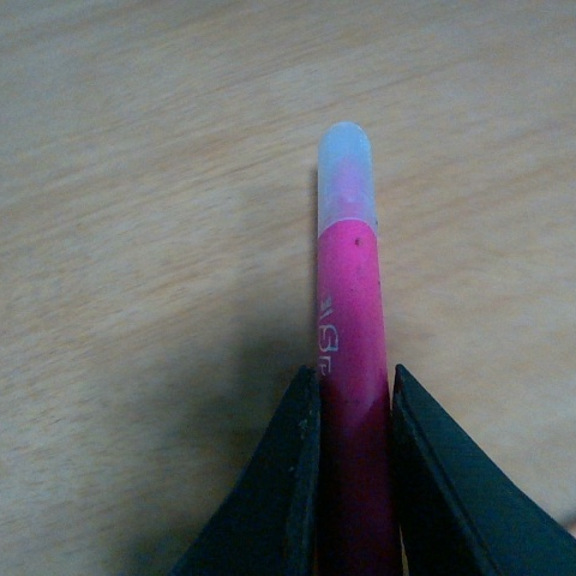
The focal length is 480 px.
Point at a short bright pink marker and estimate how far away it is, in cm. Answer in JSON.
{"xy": [360, 543], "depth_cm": 7.8}
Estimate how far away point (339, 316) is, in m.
0.10
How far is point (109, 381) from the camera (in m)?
0.13
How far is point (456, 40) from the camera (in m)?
0.21
